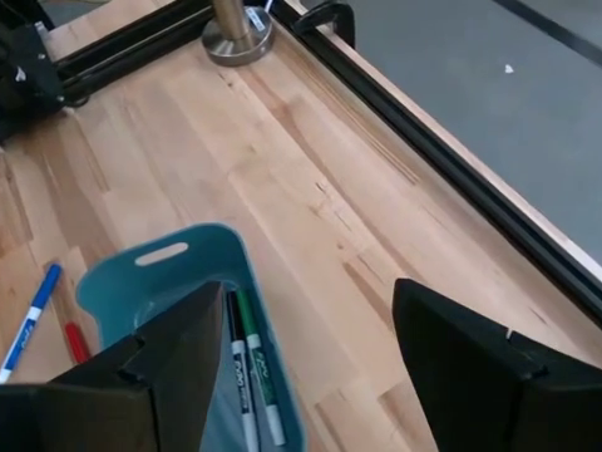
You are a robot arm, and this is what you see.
(1) How close are the fingertips to the teal bin at (168, 269), distance-wise? Roughly is fine. Don't use digits.
Solution: Twenty-eight centimetres.
